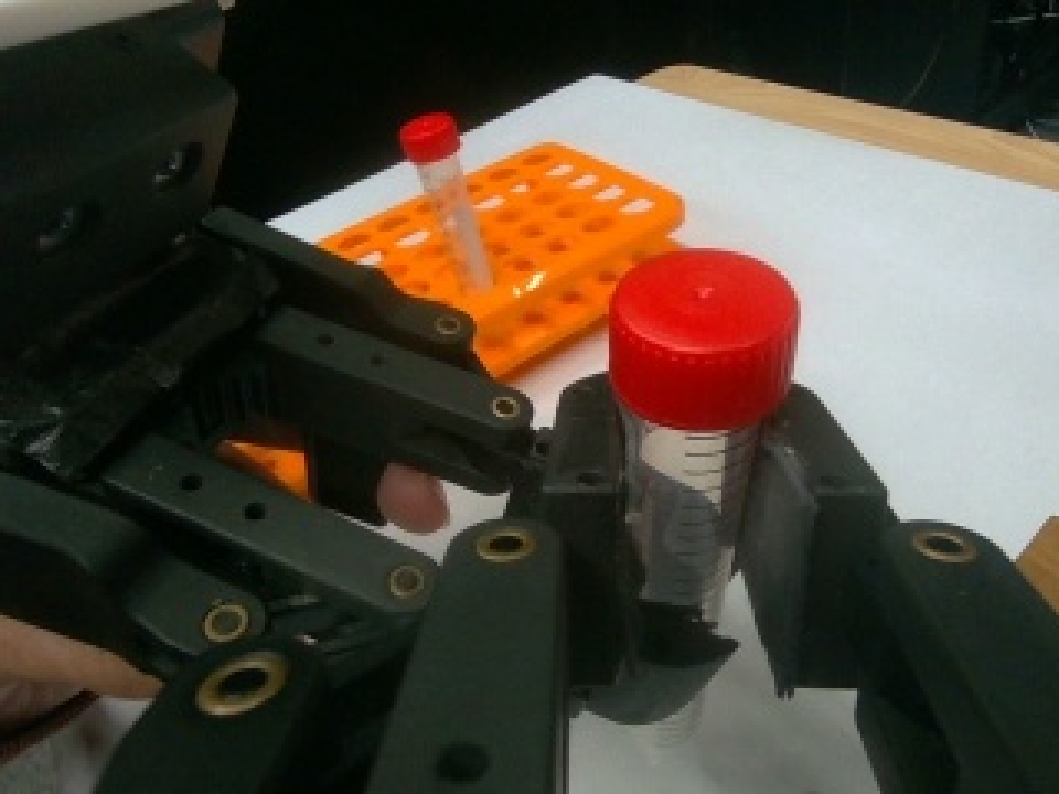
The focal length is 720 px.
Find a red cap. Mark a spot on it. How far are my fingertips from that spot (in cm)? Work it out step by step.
Where the fingertips would meet: pixel (667, 438), depth ≈ 11.2 cm
Red cap: pixel (703, 315), depth ≈ 6.5 cm
Ahead = object depth - fingertip depth = 6.5 - 11.2 = -4.7 cm
Right of the fingertips ≈ 0.0 cm
Down from the fingertips ≈ -1.4 cm
Distance = √(ahead² + right² + down²) = √((-4.7)² + 0.0² + (-1.4)²) = 4.9 cm
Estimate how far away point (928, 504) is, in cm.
25.2
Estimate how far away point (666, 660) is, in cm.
10.0
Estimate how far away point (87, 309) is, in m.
0.107
